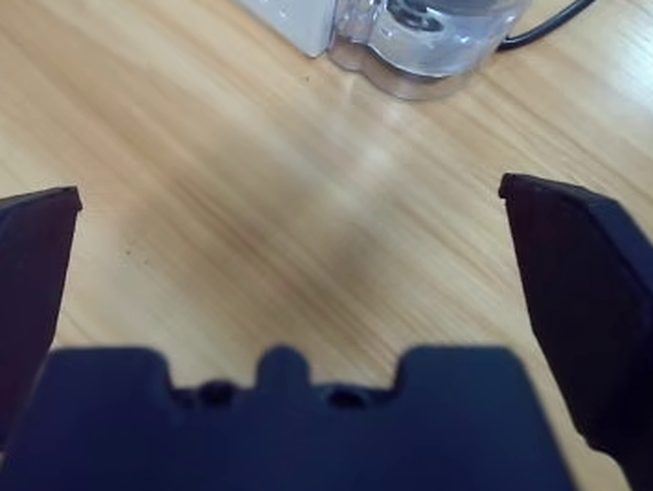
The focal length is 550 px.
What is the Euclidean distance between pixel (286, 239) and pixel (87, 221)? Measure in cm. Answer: 9.4 cm
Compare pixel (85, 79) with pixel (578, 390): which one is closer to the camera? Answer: pixel (578, 390)
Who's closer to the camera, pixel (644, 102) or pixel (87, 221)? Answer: pixel (87, 221)
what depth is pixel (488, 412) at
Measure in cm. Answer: 5.4 cm
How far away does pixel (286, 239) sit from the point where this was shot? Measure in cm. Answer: 25.5 cm
